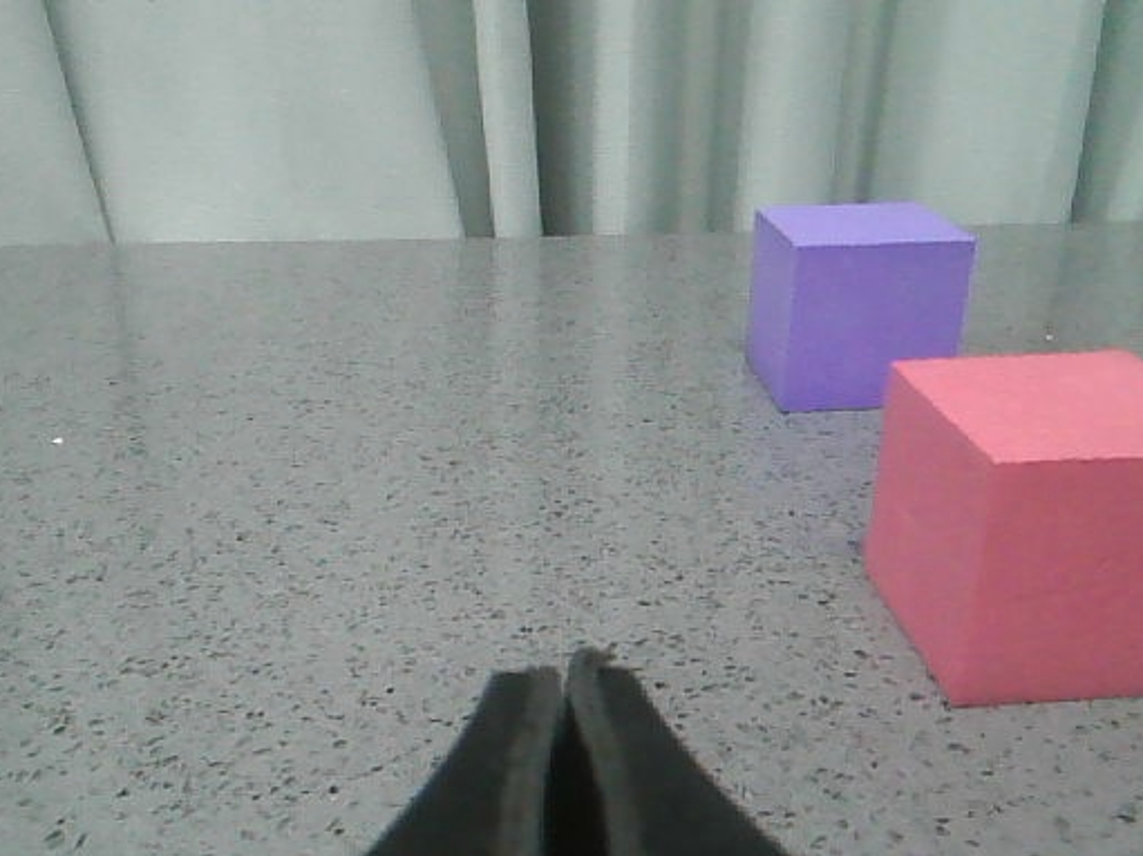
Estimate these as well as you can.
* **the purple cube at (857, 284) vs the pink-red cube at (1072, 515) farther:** The purple cube
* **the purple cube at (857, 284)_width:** 7.9 cm
